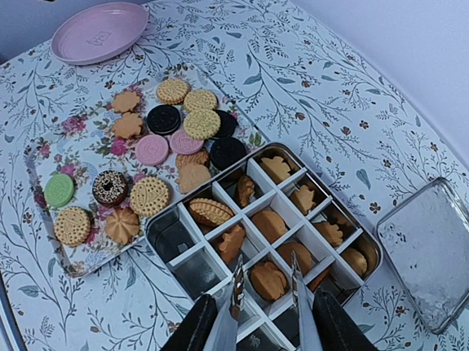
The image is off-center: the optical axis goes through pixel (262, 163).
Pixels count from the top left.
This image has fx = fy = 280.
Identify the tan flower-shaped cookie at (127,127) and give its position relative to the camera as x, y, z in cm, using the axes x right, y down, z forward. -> (-17.5, -4.6, 33.2)
